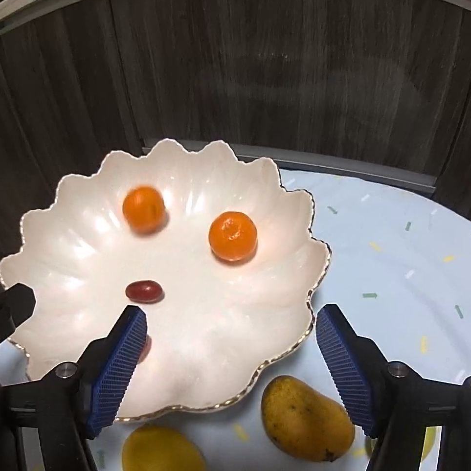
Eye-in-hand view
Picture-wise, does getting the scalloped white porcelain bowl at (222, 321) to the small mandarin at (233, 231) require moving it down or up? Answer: up
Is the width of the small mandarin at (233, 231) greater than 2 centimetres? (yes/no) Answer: Yes
